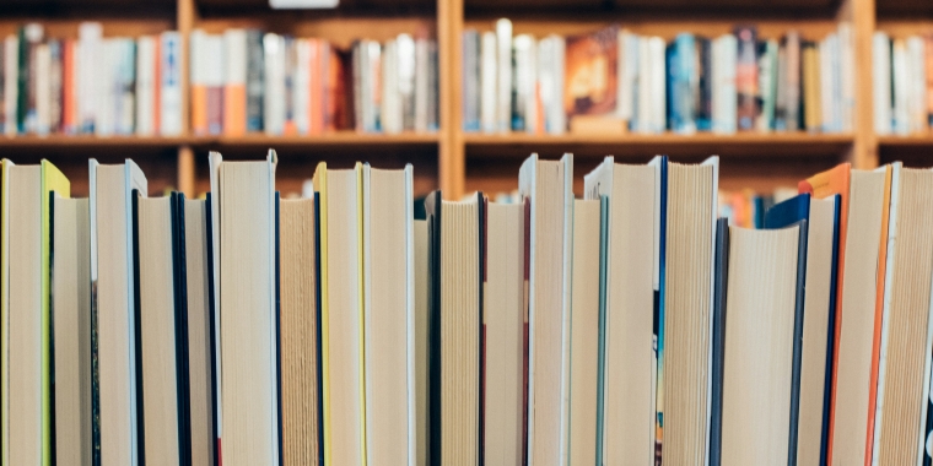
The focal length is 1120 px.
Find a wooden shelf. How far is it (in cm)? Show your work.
Location: (663, 144)
Opposite edges: (468, 144), (851, 144)
Span in the image = 851 − 468 = 383 px
True span ≈ 82.3 cm
Depth = focal length × true span / span in the image = 1120 × 82.3 / 383 = 240.7 cm
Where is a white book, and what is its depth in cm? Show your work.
Location: (503, 75)
Opposite edges: (503, 19), (503, 131)
Span in the image = 131 − 19 = 112 px
True span ≈ 23.8 cm
Depth = focal length × true span / span in the image = 1120 × 23.8 / 112 = 238.0 cm
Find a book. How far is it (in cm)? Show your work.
Location: (235, 81)
Opposite edges: (235, 135), (236, 30)
Span in the image = √((236 − 235)² + (135 − 30)²) = 105 px
True span ≈ 22.2 cm
Depth = focal length × true span / span in the image = 1120 × 22.2 / 105 = 236.8 cm
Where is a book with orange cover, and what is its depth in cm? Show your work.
Location: (198, 84)
Opposite edges: (197, 30), (199, 134)
Span in the image = √((199 − 197)² + (134 − 30)²) = 104 px
True span ≈ 21.9 cm
Depth = focal length × true span / span in the image = 1120 × 21.9 / 104 = 235.8 cm
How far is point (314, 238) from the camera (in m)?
1.17
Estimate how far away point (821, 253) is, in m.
1.18
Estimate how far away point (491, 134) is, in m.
2.34
